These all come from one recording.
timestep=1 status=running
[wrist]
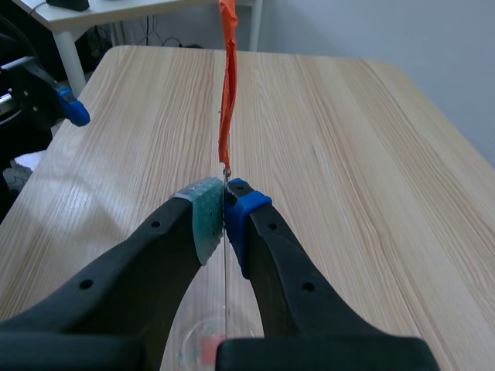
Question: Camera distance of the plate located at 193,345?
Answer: ~23.7 cm.

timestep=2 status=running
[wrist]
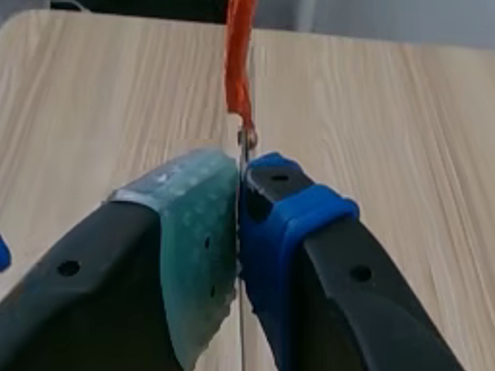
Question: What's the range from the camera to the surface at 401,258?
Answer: ~52.3 cm.

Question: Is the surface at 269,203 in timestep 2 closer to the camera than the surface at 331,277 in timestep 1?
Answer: Yes.

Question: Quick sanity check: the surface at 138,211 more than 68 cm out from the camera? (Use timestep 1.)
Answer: No.

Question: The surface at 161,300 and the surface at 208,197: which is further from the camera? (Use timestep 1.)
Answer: The surface at 208,197.

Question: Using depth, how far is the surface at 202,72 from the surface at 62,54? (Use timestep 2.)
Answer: ~12.3 cm.

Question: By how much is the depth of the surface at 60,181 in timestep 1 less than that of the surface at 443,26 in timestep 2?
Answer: 82.1 cm.

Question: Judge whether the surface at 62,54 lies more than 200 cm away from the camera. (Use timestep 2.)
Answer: No.

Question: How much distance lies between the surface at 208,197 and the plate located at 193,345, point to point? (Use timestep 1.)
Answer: ~17.9 cm.

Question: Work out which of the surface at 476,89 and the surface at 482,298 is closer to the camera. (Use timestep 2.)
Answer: The surface at 482,298.

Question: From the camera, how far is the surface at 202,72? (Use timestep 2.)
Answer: ~68.5 cm.

